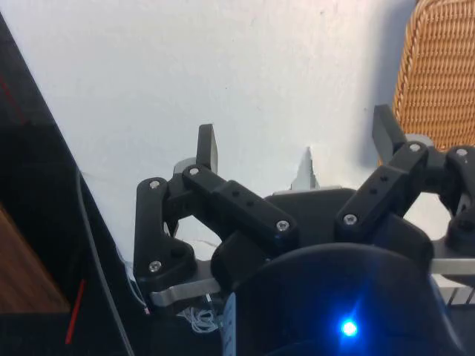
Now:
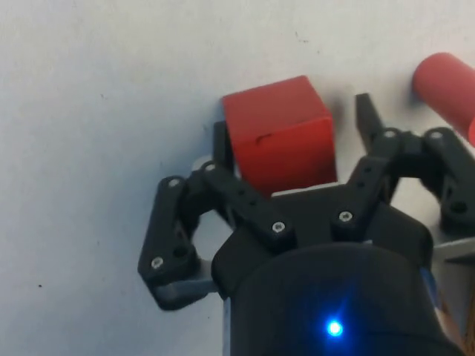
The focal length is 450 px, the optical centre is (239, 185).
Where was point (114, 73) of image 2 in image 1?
out of view
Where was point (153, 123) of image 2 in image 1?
out of view
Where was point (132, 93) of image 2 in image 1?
out of view
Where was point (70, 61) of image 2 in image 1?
out of view
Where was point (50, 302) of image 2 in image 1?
out of view
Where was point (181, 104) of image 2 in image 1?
out of view
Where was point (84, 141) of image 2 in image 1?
out of view
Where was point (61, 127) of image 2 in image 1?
out of view
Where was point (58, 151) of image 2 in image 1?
out of view
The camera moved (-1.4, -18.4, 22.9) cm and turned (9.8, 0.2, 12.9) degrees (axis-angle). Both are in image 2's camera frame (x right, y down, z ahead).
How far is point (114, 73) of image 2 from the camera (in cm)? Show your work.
Match in image 1: out of view, so can't triangulate
Estimated depth: about 23.8 cm
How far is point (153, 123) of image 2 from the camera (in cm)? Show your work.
Match in image 1: out of view, so can't triangulate
Estimated depth: about 25.8 cm
